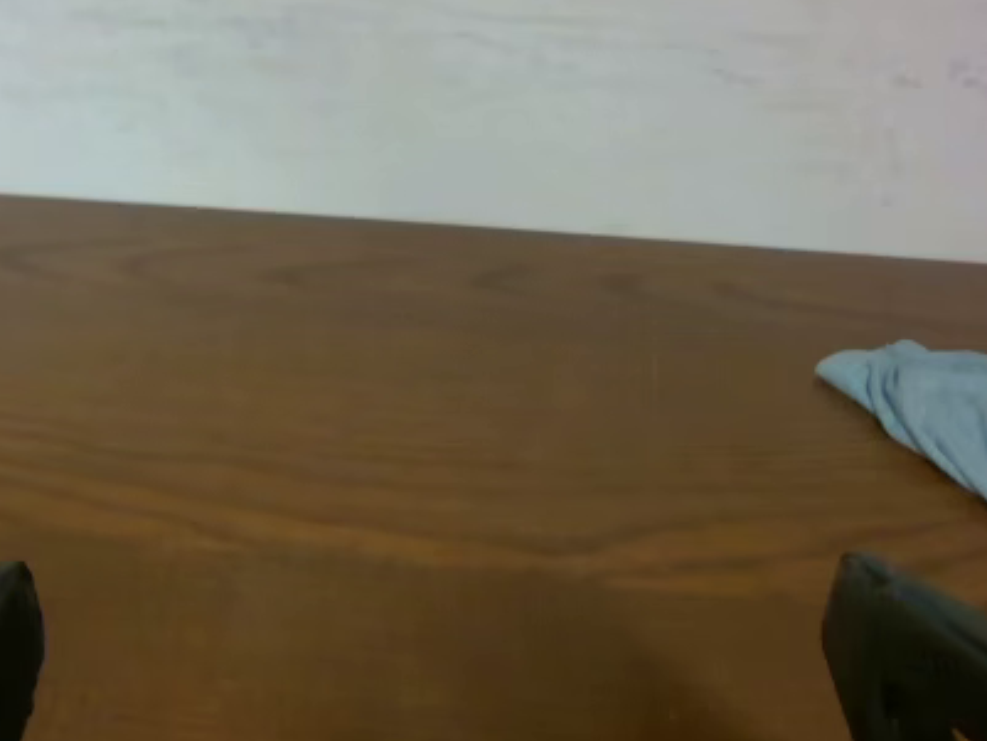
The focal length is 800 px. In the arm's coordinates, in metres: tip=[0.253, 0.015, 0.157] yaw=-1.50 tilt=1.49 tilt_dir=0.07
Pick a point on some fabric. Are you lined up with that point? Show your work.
Fabric: at (983, 409)
Where the gripper would land, going straight down: below the image
Gap right in the image ≈ 0.266 m
Gap up in the image ≈ 0.251 m
Image right, in the arm's axes = (cos(yaw), sin(yaw)) = (cos(-1.50), sin(-1.50)) = (0.071, -0.997)
Image up, in the arm's axes = (-sin(yaw), cos(yaw)) = (0.997, 0.071)
Move = gap right × image right + gap up × image up = 0.266 × (0.071, -0.997) + 0.251 × (0.997, 0.071) = (0.269, -0.247) m
New position = tip + move = (0.253, 0.015) + (0.269, -0.247) = (0.522, -0.232) m
Length of the move = √(0.269² + (-0.247)²) = 0.365 m
Lined up (within 0.02 m)? 0.365 ≥ 0.02, so no
